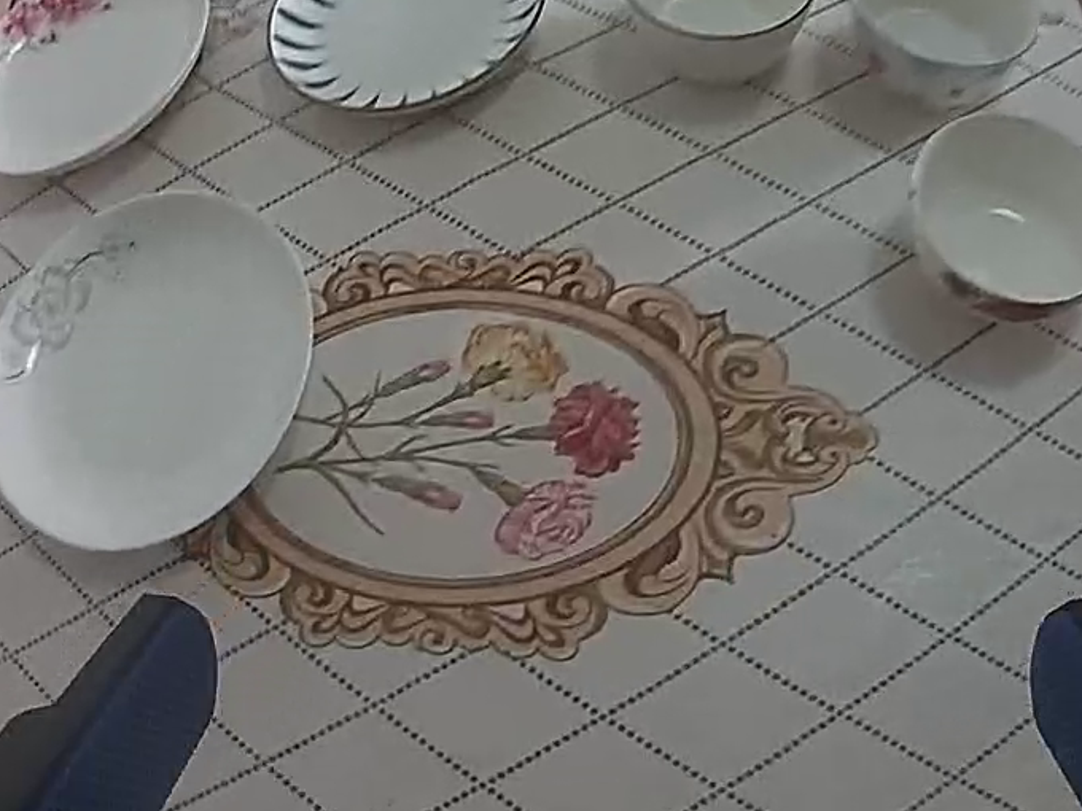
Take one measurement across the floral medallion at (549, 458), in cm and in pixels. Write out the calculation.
Real size ≈ 20.5 cm
Edge pixels: (449, 649), (641, 286)
Size in pixels = √((641 - 449)² + (649 - 286)²) = 411 px
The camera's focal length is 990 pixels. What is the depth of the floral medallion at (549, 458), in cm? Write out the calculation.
Distance = focal length · real size / size in pixels = 990 · 20.5 / 411 = 49.4 cm
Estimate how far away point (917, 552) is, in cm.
43.8
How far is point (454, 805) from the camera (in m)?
0.394
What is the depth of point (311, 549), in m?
0.452
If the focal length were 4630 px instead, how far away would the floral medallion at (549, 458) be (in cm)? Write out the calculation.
Distance = focal length · real size / size in pixels = 4630 · 20.5 / 411 = 230.9 cm
